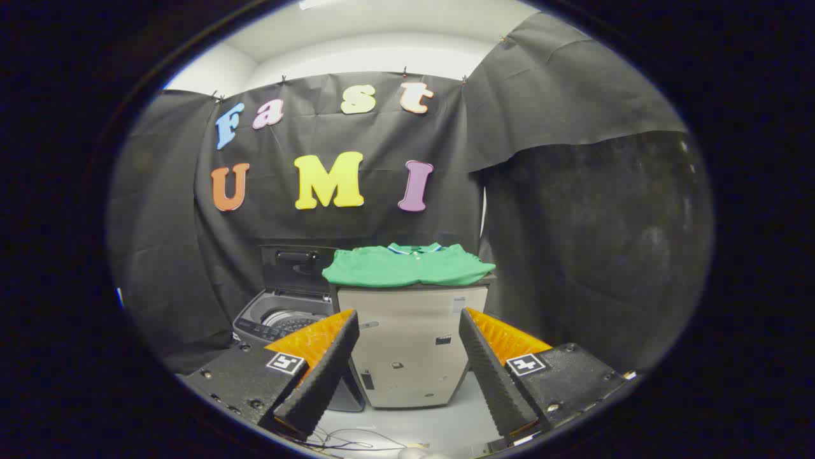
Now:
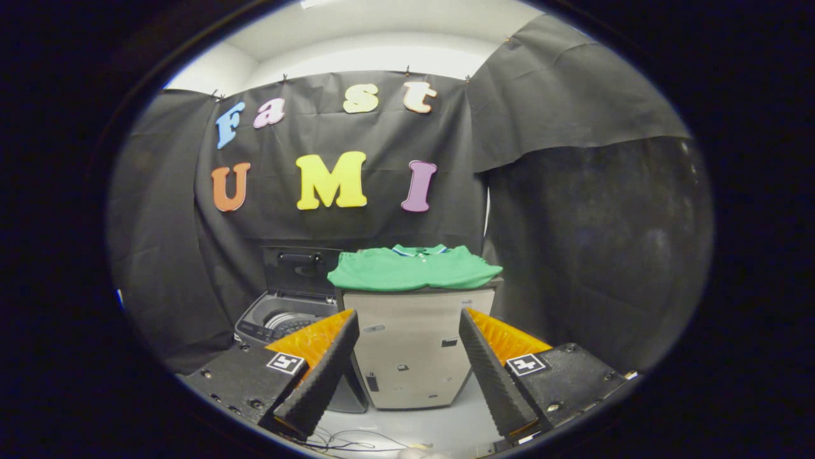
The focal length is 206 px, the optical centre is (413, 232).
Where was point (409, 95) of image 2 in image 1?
[406, 95]
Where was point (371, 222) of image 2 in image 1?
[368, 222]
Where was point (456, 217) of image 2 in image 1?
[453, 216]
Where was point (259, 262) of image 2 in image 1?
[258, 261]
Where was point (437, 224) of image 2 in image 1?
[434, 224]
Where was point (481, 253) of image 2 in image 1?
[477, 252]
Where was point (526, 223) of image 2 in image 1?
[521, 222]
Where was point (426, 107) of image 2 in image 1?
[423, 107]
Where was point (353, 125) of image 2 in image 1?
[350, 126]
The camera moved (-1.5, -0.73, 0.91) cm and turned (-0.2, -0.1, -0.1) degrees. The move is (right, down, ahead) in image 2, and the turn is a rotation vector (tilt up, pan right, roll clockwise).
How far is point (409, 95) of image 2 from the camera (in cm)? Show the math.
In image 1: (406, 95)
Lens distortion: too large to triangulate
Depth by eye ≈ 90.8 cm
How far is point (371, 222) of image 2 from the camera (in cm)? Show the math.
In image 1: (368, 222)
Lens distortion: small
Without the rotation = (368, 222) rotated by (0.2, 0.1, 0.1) degrees = (368, 221)
Parallax in x = 368 - 371 = -3 px, too small to triangulate
Depth by eye ≈ 101.4 cm
